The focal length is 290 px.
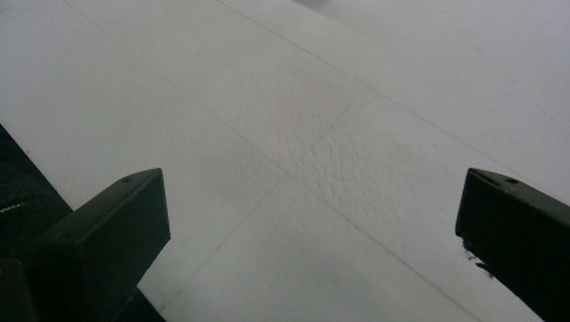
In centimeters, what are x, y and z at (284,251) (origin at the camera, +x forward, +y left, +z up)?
(17.0, 0.0, -5.3)

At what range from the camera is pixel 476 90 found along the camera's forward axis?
21.4 cm

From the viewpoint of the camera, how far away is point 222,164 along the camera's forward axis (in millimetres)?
198

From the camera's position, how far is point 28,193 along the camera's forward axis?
201 mm

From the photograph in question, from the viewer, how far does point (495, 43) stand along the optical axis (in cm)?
23.3

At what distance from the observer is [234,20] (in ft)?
0.849

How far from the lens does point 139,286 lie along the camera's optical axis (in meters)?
0.166

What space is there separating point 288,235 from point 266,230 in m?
0.013

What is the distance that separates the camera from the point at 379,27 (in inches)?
9.74

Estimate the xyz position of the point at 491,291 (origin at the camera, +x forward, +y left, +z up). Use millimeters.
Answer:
(157, -112, -71)

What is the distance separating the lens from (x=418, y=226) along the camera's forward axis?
173 mm

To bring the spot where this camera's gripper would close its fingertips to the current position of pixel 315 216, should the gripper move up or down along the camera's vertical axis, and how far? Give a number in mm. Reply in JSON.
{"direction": "down", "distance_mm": 28}

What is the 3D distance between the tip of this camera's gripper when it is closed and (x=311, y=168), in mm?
81

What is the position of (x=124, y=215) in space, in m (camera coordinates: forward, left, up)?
(0.068, 0.038, -0.013)

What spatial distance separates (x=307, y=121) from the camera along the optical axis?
20.9 centimetres

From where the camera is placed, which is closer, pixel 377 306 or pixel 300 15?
pixel 377 306

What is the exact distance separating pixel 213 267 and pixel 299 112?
11.9cm

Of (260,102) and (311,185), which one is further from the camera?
(260,102)

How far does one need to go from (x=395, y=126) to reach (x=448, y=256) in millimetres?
89

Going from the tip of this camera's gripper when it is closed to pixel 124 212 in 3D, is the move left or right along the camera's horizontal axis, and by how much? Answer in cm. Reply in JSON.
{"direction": "left", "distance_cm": 4.7}

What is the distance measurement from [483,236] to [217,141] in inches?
6.51

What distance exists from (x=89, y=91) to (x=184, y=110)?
0.085 m

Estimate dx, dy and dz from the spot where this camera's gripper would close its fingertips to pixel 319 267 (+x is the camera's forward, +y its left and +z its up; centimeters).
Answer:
(5.3, -1.1, -5.4)

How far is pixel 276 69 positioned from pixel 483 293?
19.9 centimetres

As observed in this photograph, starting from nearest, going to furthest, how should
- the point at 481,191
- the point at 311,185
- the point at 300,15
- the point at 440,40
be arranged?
1. the point at 481,191
2. the point at 311,185
3. the point at 440,40
4. the point at 300,15

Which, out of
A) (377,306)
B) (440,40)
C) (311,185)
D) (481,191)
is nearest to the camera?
(481,191)

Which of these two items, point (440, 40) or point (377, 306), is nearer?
point (377, 306)
